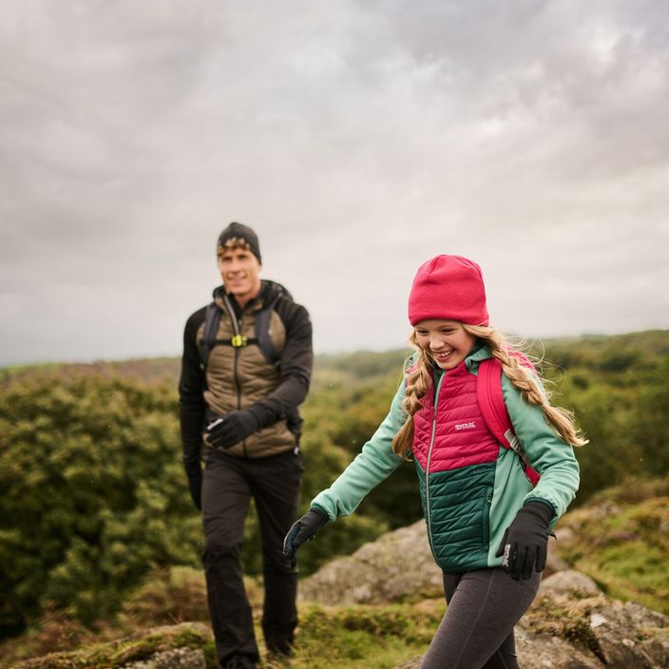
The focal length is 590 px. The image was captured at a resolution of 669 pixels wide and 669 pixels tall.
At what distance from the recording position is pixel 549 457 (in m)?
2.40

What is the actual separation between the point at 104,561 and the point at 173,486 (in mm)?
3308

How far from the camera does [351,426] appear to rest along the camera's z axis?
35.8 meters

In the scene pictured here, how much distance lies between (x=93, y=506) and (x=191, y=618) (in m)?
15.5

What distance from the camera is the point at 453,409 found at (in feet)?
8.66

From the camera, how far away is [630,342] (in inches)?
2158

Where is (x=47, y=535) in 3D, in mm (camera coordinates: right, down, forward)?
(-9699, 6781, 19797)

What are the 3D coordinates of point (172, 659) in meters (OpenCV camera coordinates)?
(-1.07, 2.15, 3.88)

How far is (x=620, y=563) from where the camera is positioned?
30.8 ft

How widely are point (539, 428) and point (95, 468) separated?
64.6ft

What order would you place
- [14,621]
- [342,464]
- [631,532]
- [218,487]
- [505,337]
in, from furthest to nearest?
[342,464], [14,621], [631,532], [218,487], [505,337]

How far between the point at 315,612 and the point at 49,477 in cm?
1723

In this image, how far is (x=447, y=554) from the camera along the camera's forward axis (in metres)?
2.60

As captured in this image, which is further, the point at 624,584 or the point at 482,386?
the point at 624,584

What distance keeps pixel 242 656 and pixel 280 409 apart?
160cm

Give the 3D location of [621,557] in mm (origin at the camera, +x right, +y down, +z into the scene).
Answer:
(4852, 3774, 9938)

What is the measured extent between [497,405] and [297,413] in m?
2.09

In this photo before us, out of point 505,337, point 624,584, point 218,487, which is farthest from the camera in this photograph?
point 624,584

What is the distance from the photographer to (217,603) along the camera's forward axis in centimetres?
384

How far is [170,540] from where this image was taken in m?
18.7

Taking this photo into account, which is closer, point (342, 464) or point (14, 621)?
point (14, 621)

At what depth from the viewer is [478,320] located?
272 centimetres

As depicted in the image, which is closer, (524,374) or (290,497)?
(524,374)
